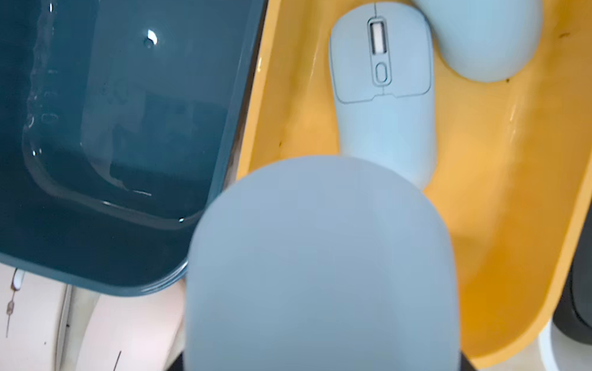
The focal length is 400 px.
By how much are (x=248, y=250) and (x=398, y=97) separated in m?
0.16

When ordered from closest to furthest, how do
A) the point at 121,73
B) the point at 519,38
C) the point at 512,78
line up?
1. the point at 519,38
2. the point at 512,78
3. the point at 121,73

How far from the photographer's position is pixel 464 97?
0.759 feet

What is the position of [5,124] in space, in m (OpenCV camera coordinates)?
(-0.170, -0.034, 0.244)

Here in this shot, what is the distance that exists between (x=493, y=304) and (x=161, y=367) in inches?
8.12

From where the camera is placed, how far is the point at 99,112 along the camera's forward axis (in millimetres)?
264

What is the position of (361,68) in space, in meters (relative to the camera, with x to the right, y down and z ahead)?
(0.036, -0.059, 0.207)

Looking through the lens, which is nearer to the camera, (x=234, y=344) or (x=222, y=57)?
(x=234, y=344)

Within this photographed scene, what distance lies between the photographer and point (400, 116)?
205 mm

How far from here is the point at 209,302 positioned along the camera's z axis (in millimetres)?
73

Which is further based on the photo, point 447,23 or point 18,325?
point 18,325

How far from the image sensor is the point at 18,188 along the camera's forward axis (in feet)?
0.81

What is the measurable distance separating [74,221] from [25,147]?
5.7 centimetres

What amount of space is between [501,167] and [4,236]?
0.924 ft

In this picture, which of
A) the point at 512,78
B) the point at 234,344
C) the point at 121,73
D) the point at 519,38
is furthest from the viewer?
the point at 121,73

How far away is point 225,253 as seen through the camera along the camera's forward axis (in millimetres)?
73

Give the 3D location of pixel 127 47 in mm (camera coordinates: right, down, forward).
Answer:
(-106, -82, 254)

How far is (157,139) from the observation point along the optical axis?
0.861 feet

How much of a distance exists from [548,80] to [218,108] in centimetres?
19.8

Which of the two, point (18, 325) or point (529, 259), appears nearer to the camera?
point (529, 259)

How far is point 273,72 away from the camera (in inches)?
7.70

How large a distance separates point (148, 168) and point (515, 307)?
0.23 metres

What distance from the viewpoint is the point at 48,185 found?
10.41 inches
